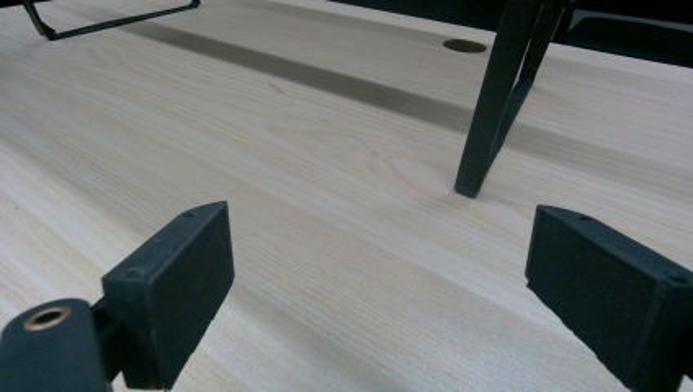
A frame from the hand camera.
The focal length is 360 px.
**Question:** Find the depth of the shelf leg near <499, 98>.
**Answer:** Estimated at 11.7cm.

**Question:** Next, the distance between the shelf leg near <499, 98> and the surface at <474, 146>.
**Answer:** Close to 2.0cm.

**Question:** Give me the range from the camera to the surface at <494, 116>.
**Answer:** Its depth is about 12.1cm.

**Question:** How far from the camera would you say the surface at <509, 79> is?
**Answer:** It's about 11.2cm away.

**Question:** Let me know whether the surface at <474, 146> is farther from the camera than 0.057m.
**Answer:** Yes.

